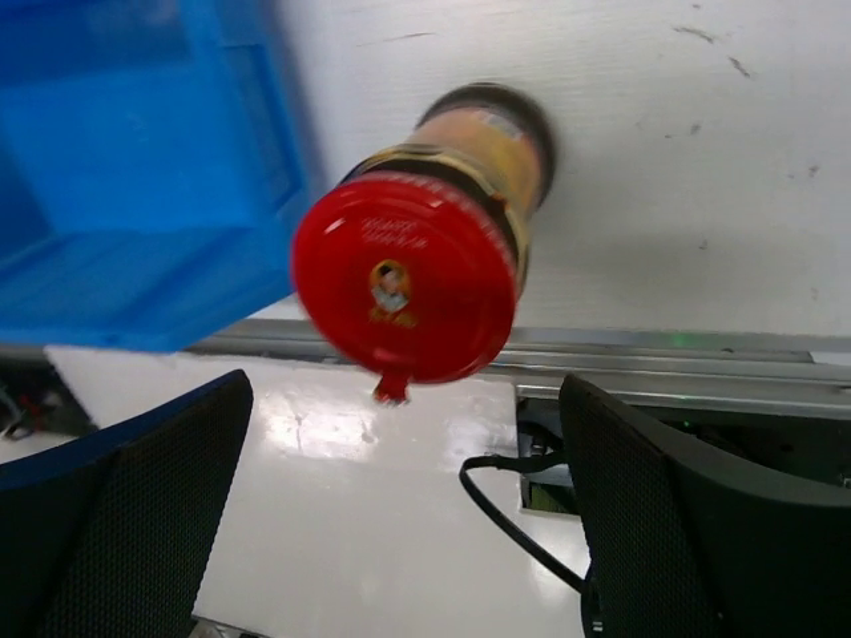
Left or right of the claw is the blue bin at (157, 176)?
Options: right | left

left

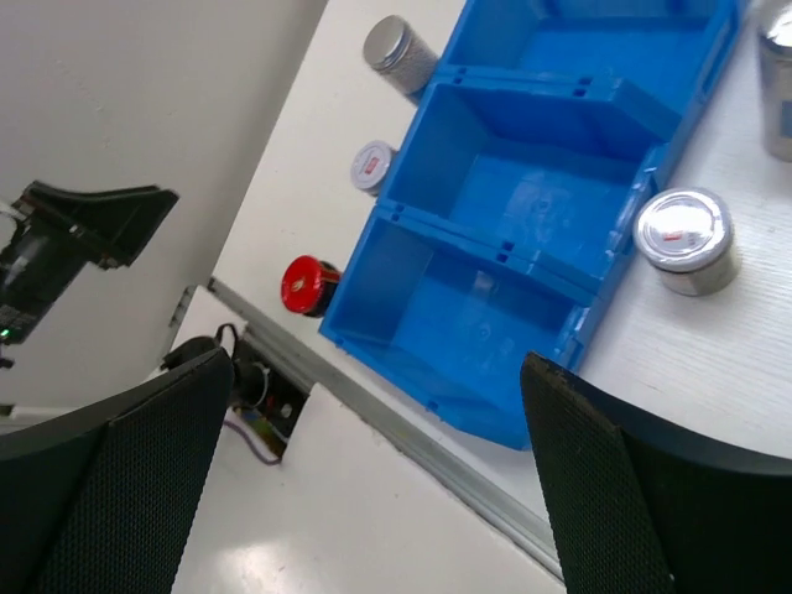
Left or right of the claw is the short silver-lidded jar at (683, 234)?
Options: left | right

right

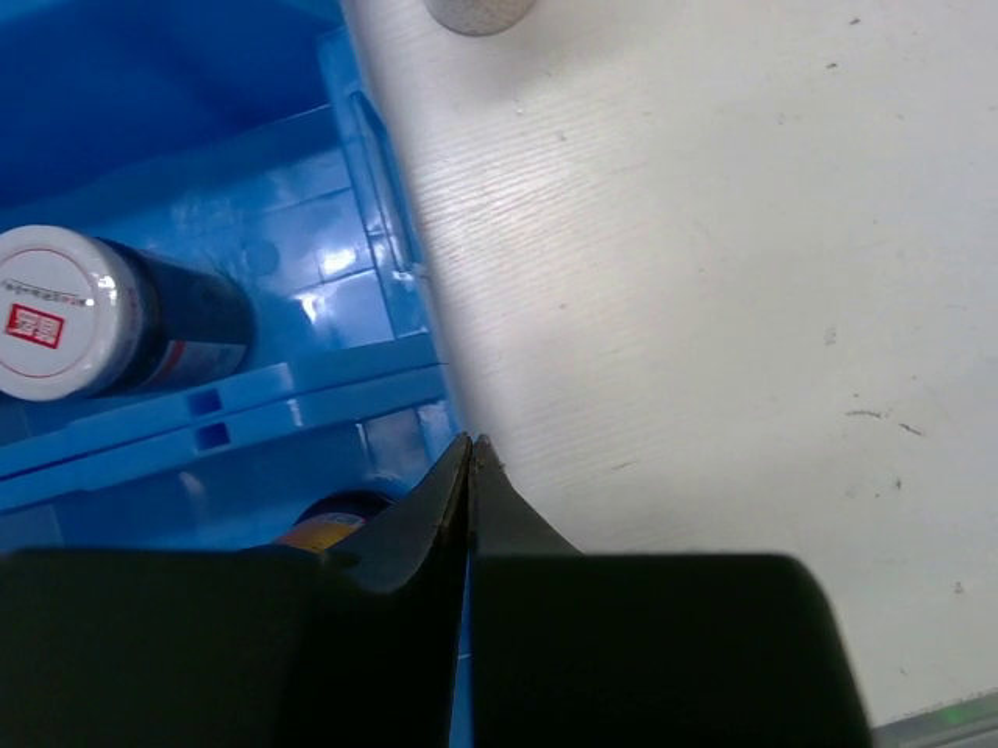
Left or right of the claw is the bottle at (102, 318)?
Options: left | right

left

